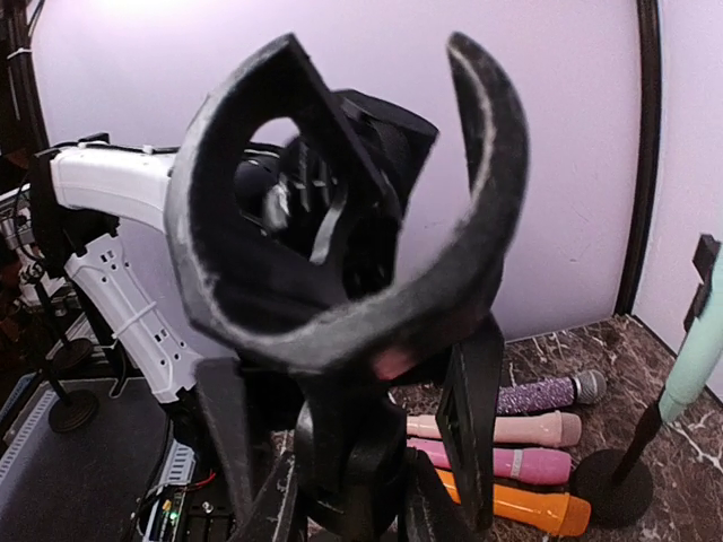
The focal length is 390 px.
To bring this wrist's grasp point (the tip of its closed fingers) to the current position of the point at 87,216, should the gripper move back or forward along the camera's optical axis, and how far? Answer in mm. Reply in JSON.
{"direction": "forward", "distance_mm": 241}

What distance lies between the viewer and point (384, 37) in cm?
45.3

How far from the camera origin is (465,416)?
0.130m

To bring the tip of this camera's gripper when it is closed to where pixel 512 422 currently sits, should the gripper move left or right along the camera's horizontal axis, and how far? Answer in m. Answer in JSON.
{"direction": "right", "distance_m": 0.201}

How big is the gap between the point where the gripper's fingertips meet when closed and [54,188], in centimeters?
36.3

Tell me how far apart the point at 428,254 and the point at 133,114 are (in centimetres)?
49.5

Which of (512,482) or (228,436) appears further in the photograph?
(512,482)

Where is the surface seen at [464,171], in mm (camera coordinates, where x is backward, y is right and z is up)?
(-544, 169, 150)

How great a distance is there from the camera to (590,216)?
23.22 inches

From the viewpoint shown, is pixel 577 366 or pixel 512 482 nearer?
pixel 512 482

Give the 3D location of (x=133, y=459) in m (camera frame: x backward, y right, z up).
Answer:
(-0.470, -0.325, -0.280)

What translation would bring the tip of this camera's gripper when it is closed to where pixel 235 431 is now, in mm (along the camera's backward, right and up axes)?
(-34, -42, -6)

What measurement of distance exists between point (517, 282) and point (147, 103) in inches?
25.90

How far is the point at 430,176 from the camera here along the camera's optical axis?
0.545m

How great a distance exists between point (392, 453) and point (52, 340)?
3.310 feet

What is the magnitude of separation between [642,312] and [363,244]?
2.555 ft

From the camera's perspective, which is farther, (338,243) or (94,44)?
(94,44)

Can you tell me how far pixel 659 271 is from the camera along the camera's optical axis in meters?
0.564

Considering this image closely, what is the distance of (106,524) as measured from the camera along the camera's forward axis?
0.363 meters

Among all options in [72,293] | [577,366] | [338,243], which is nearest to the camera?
[338,243]

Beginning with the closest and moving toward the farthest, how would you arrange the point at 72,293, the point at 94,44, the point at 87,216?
the point at 87,216, the point at 94,44, the point at 72,293

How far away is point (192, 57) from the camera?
442 mm

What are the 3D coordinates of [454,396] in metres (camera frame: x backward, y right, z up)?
(-0.141, 0.040, -0.048)

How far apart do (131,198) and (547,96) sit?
1.860 feet

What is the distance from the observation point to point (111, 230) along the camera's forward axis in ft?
1.184

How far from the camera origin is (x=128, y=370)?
2.109 ft

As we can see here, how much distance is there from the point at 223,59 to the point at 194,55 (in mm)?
42
